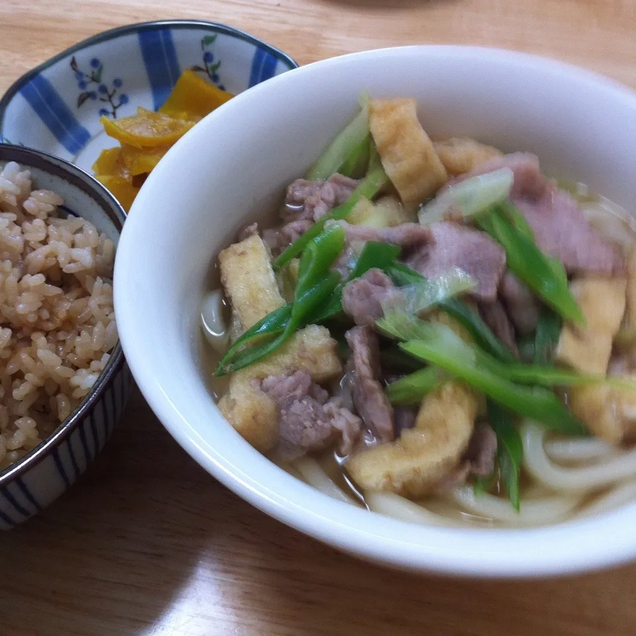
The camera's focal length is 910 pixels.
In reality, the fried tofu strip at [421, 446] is 1.7 cm wide.
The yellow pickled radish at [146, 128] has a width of 1.7 cm.
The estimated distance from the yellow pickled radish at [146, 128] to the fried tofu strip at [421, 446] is 20.9 cm.
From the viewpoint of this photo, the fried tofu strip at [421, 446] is 24.9 cm away.
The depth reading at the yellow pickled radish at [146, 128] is 39.0 cm.
